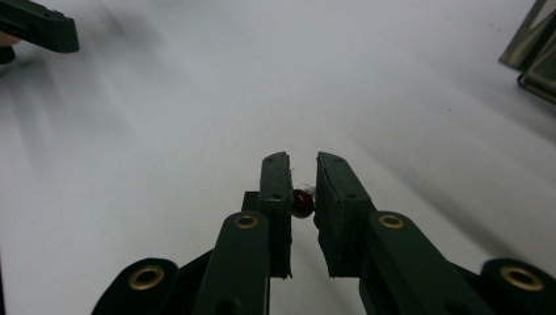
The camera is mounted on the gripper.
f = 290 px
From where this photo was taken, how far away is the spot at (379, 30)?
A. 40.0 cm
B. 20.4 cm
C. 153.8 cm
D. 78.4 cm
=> B. 20.4 cm
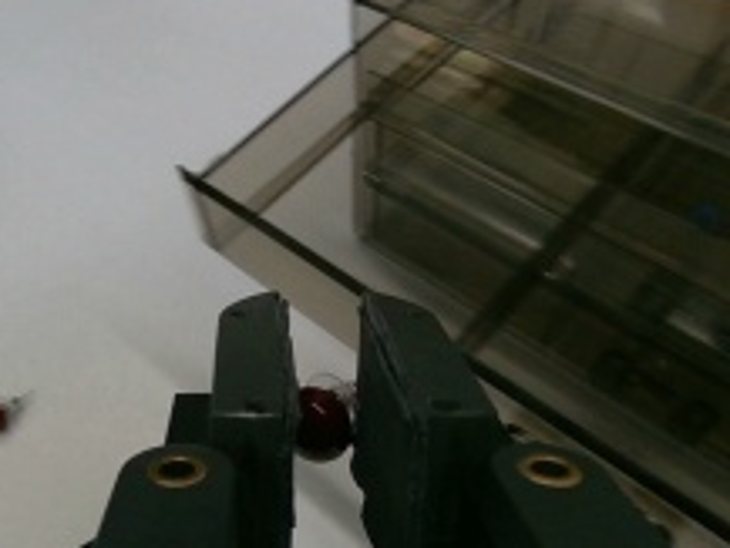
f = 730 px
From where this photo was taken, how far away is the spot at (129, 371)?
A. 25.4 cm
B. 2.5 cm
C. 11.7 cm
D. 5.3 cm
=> A. 25.4 cm
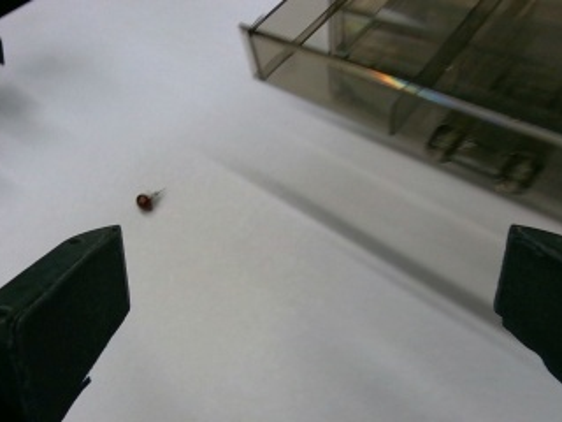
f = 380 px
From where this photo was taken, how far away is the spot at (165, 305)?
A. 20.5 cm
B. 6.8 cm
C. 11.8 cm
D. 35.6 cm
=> A. 20.5 cm
